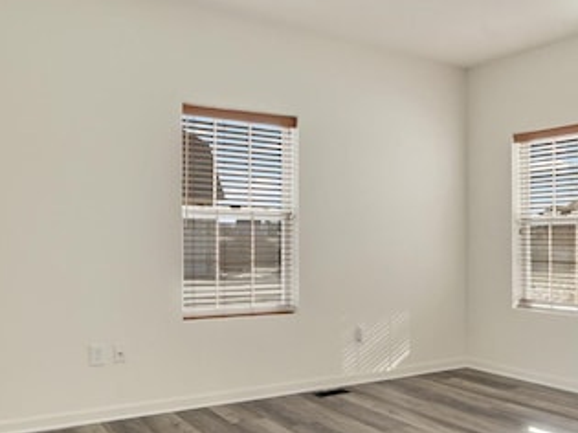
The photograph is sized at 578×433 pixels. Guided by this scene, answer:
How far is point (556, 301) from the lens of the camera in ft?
15.1

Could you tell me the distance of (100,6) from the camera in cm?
421

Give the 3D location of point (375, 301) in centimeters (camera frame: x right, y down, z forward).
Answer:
(69, 68, 501)

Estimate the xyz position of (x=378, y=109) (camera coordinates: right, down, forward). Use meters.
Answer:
(0.73, -0.86, 5.11)

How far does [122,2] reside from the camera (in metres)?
4.26

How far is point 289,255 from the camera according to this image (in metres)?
4.79

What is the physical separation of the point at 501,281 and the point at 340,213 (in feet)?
4.85

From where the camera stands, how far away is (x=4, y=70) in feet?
13.1

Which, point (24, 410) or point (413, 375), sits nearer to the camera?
point (24, 410)

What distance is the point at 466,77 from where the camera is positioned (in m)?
5.51

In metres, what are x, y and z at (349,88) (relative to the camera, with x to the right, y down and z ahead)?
(0.49, -0.98, 4.98)

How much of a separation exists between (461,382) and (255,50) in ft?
9.52

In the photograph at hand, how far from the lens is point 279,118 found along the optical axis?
15.5ft

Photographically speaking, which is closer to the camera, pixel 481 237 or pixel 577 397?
pixel 577 397

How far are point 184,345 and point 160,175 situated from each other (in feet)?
3.67

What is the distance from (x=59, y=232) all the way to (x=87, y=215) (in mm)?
178

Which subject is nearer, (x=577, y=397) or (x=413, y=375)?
(x=577, y=397)

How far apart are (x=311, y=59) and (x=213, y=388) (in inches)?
96.4

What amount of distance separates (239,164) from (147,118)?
0.68 m

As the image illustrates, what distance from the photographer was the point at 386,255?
16.6 feet

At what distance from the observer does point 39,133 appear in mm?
4032
